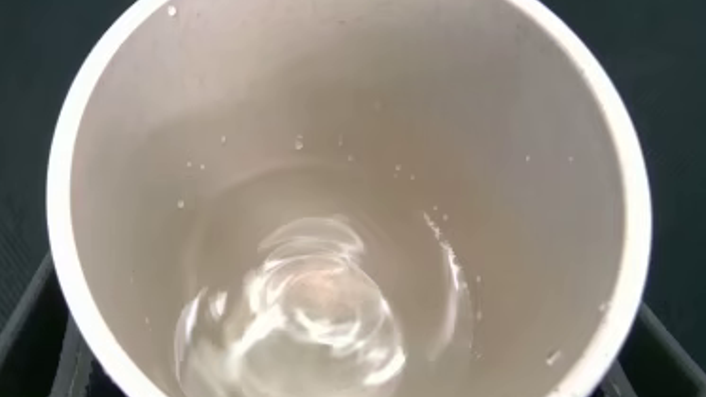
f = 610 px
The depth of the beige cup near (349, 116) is 12.0cm.
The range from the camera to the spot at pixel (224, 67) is 10.4cm.
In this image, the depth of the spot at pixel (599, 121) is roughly 8.7cm.
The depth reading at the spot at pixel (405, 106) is 11.5cm.
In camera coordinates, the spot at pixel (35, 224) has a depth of 18.8cm.
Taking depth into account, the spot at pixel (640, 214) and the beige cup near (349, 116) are 5.6cm apart.
